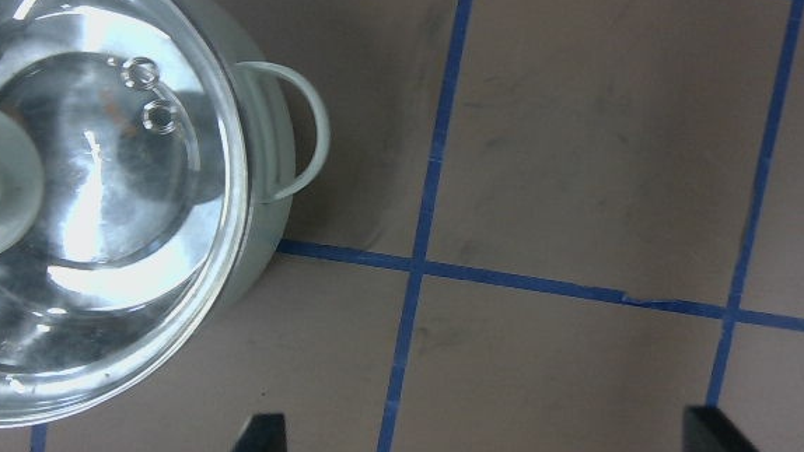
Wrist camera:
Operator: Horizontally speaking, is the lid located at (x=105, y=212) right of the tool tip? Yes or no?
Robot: No
